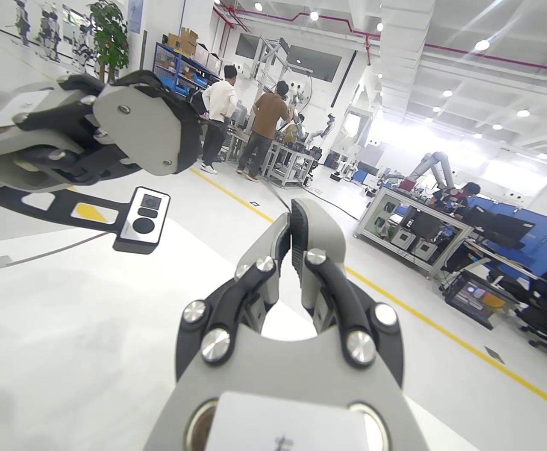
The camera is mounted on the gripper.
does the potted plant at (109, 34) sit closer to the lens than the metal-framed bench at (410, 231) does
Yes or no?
No.
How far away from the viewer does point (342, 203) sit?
469.1 cm.
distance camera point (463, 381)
132.5 cm.
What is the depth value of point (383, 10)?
319.4 cm.
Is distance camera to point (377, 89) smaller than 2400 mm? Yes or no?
No.
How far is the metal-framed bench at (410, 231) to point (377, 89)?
483.6 cm.
